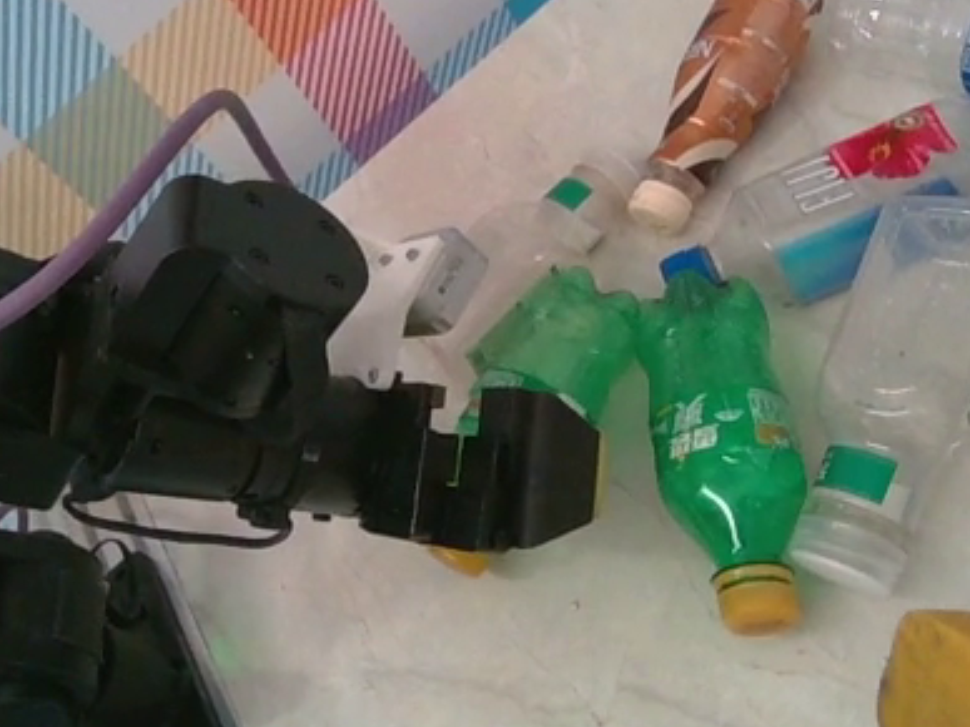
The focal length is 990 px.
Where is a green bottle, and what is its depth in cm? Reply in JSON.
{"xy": [730, 472], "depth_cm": 40.2}
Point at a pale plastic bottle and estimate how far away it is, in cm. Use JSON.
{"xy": [943, 297], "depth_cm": 39.5}
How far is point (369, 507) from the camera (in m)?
0.39
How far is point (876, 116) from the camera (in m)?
0.53
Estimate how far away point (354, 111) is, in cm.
78.4
